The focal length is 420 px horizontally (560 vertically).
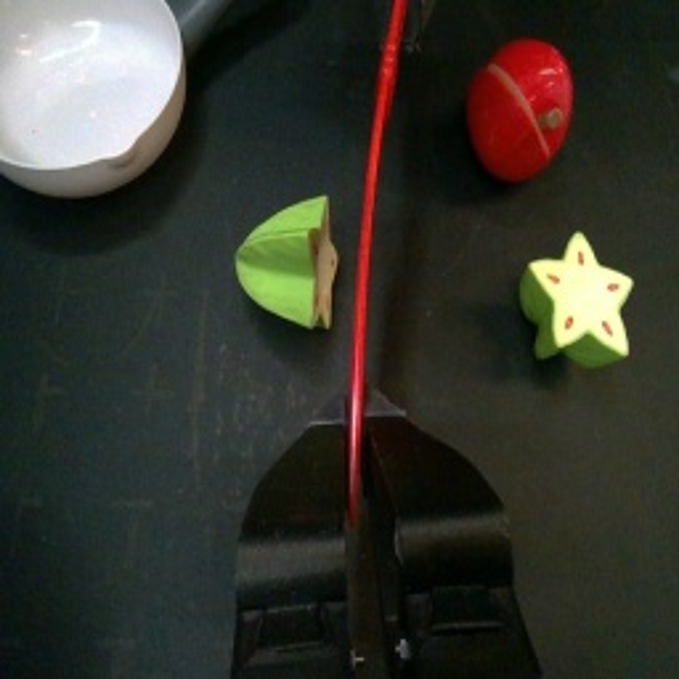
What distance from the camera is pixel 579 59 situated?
313mm

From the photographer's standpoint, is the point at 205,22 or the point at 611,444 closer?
the point at 611,444

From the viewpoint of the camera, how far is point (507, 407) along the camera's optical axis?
9.19 inches

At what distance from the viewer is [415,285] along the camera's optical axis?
25.4 cm

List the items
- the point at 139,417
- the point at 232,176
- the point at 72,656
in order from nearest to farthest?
the point at 72,656
the point at 139,417
the point at 232,176

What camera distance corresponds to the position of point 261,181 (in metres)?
0.271

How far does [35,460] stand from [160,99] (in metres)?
0.185

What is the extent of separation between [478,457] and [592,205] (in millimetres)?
157

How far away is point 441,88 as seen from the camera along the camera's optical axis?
0.300 m

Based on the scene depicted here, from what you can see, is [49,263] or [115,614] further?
[49,263]

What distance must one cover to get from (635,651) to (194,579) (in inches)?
8.47

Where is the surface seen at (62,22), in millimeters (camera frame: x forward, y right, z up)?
(278, -188, 163)

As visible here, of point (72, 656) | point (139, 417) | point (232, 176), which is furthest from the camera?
point (232, 176)

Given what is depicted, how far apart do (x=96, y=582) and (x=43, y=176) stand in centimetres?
16.8

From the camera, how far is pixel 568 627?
0.202 m

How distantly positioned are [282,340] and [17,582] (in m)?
0.153

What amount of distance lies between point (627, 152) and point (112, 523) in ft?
1.201

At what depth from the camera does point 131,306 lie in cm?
24.1

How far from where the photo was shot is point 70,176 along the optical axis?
0.767ft

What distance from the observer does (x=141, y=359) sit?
0.232 m

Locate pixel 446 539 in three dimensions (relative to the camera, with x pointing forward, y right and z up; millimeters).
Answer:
(71, 18, -25)

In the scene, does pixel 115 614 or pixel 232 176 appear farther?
pixel 232 176

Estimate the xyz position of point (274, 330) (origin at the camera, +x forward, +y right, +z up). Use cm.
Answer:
(24.0, -3.8, 0.5)
